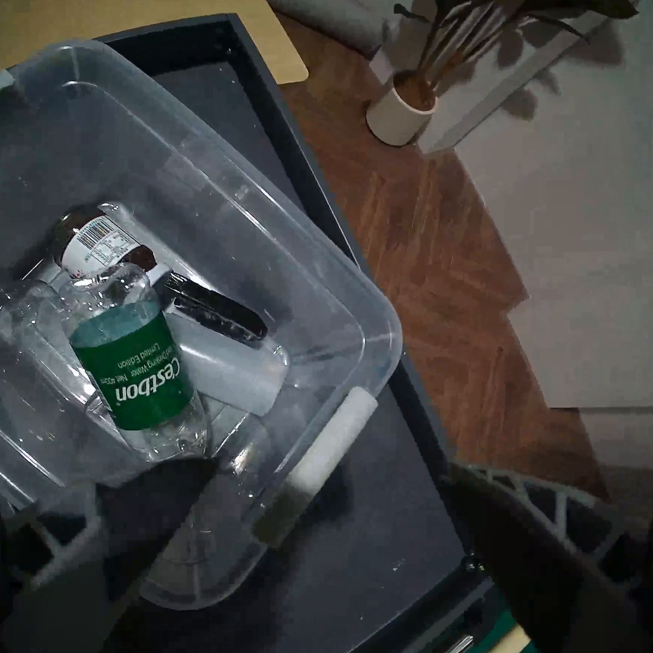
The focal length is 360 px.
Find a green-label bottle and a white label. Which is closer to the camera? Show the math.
Green-label bottle: at (115, 325), depth: about 20.7 cm
White label: at (99, 245), depth: about 25.6 cm
Depths: 20.7 < 25.6
Closer: green-label bottle
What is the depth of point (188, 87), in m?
0.35
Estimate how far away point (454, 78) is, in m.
1.22
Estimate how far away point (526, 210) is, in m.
1.45
